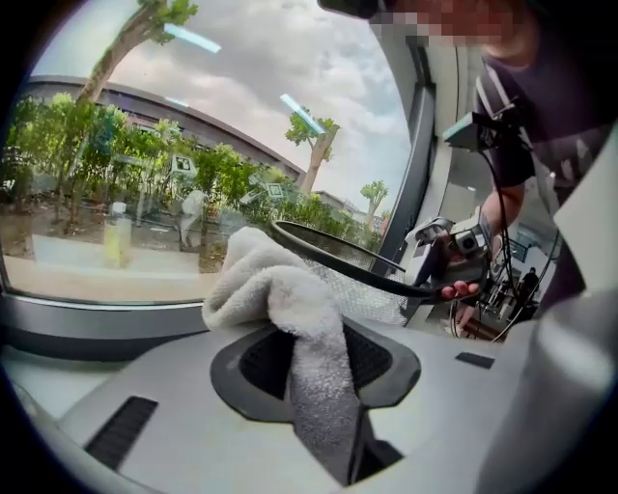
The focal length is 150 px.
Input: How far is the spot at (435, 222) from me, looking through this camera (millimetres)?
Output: 200 mm
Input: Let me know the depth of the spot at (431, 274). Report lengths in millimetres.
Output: 173 mm
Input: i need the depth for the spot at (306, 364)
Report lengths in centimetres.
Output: 6.5 cm
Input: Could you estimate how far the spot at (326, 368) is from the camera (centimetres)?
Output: 6.3 cm
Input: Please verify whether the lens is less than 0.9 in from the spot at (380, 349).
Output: nope
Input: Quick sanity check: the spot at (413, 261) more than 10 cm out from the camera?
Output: yep
